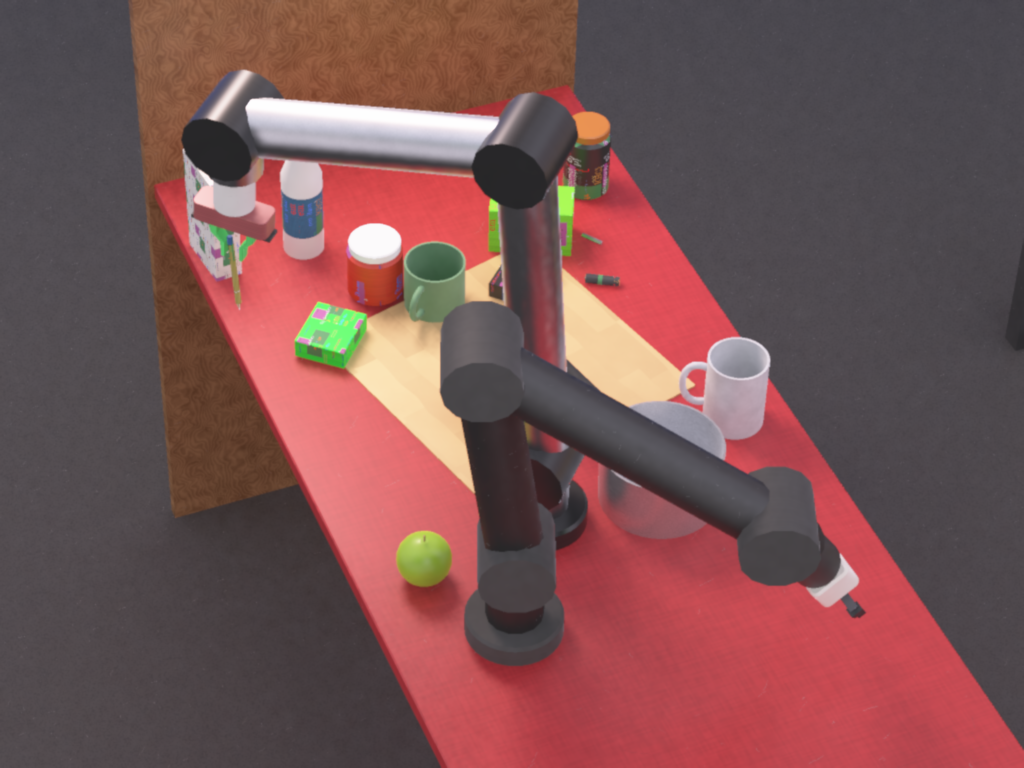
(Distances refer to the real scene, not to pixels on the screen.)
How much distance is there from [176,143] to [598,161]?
0.632 m

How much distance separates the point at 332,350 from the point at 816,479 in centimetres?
70.1

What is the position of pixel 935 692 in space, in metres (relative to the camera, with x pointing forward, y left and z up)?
(3.746, -0.540, -0.393)

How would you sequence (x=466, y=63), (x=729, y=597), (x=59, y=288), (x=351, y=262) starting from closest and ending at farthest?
(x=729, y=597)
(x=351, y=262)
(x=466, y=63)
(x=59, y=288)

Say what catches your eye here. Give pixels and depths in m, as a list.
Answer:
- box (330,335): 4.155 m

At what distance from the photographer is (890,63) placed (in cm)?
587.7

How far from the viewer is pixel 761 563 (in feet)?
11.521

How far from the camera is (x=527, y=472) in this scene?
357.9cm

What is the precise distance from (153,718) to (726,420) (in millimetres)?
1138

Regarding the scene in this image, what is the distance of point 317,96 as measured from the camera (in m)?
4.447

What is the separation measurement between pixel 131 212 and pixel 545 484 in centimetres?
189.4

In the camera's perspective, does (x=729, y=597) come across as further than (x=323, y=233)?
No

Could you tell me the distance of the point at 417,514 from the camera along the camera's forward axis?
395.2 centimetres

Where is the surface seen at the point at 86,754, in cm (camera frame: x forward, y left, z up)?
(456.6, 66.1, -57.6)

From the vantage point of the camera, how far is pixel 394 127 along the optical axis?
11.676 ft

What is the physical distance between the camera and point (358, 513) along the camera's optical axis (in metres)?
3.951

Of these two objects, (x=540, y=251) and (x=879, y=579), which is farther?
(x=879, y=579)

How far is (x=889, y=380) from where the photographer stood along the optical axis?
17.105 ft
